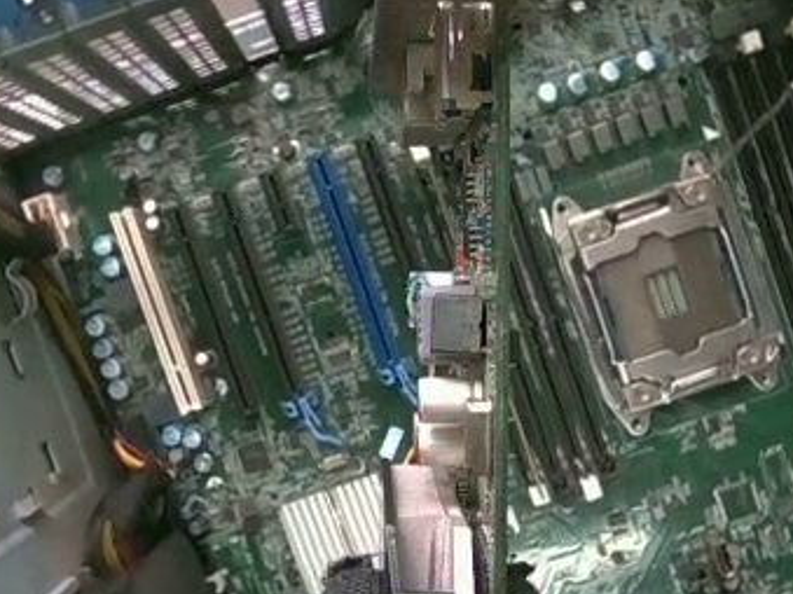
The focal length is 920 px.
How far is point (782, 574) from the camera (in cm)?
38.2
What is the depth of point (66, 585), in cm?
29.7
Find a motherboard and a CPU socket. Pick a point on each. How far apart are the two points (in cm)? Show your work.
Motherboard: pixel (719, 475), depth: about 38.0 cm
CPU socket: pixel (677, 323), depth: about 37.5 cm
Gap in the image plane: about 6.6 cm
Depth gap = 38.0 - 37.5 = 0.5 cm
Total distance = sqrt(gap in the image plane^2 + depth gap^2) = sqrt(6.6^2 + 0.5^2) = 6.6 cm
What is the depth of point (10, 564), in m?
0.272
